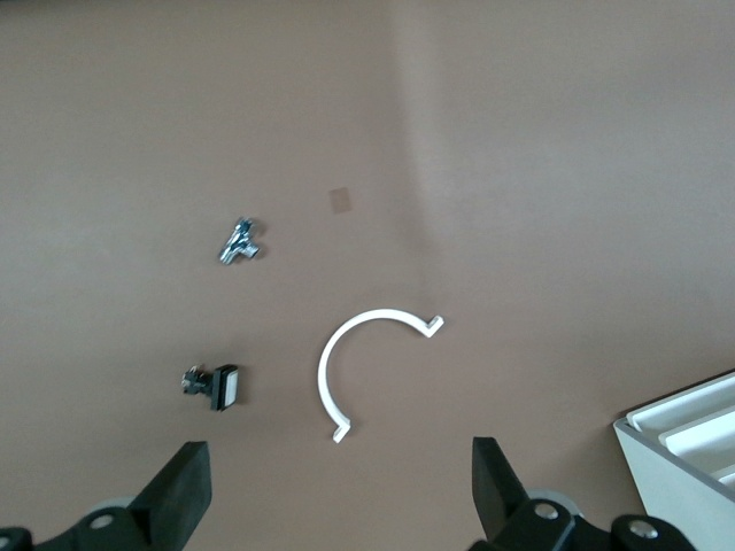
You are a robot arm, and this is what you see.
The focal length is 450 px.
Estimate the camera's range to point (261, 44). Measure in millimeters. No need to be exact. 540 mm
Determine whether point (388, 209) is located at a distance greater than 700 mm from the camera. Yes or no? no
Point (191, 70) is less than 300 mm from camera, true? Yes or no? no
Estimate depth: point (215, 463). Measure in millimeters. No need to be exact. 563 mm
I want to know how far point (559, 191) is from point (191, 70). Measure in millimeters. No need to be exact. 480 mm
